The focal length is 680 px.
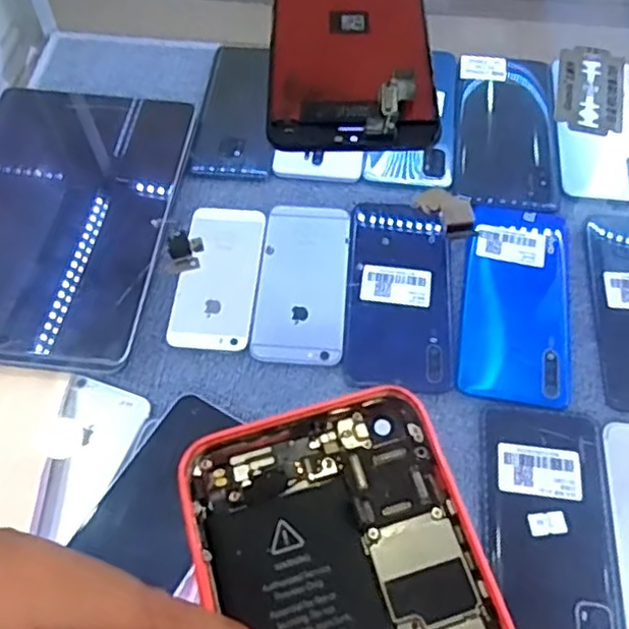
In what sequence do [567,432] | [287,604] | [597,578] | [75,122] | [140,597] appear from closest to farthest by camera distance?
[140,597]
[287,604]
[597,578]
[567,432]
[75,122]

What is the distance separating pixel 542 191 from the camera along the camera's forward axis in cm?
53.9

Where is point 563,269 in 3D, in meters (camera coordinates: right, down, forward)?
(0.186, -0.034, 0.505)

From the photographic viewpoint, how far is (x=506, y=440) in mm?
447

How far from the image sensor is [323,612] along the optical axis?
14.5cm

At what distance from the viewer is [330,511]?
15.6cm

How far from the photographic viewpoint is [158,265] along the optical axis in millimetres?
505

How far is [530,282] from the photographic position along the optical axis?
19.81 inches

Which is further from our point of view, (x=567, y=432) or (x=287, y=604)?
(x=567, y=432)

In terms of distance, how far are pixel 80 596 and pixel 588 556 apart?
374 mm

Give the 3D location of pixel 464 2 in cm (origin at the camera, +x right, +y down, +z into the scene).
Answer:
(15.1, -31.4, 66.1)

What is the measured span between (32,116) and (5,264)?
145 mm

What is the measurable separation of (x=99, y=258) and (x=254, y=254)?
0.34 metres

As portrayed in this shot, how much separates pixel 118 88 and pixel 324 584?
1.886 ft

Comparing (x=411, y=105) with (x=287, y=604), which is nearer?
(x=287, y=604)

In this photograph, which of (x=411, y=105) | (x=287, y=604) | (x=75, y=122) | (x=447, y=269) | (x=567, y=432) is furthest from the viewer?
(x=75, y=122)

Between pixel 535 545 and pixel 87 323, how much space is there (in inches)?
21.33

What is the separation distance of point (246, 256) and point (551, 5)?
1.393 ft

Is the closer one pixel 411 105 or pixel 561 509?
pixel 411 105

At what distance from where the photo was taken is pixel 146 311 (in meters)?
0.49

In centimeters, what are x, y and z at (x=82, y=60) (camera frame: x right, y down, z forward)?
(-21.8, -23.9, 61.9)

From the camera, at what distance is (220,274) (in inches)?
19.97

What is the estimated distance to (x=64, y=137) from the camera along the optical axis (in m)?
0.71
